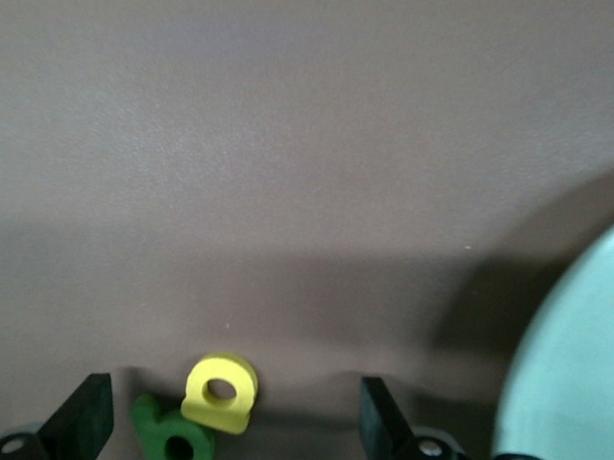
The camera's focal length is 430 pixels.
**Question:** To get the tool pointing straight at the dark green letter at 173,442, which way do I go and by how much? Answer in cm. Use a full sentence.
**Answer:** To face the dark green letter at 173,442 head-on, the hand should translate 2.3 centimetres to the left and 1.4 centimetres down.

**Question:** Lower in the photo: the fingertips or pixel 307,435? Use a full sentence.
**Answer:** Pixel 307,435 is lower in the photo.

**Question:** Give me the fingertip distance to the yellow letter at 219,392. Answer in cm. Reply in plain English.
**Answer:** Straight-line range from the fingertips to the yellow letter at 219,392: 1.4 centimetres.

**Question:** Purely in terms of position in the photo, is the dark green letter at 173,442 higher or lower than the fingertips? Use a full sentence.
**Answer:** The dark green letter at 173,442 is lower in the photo.

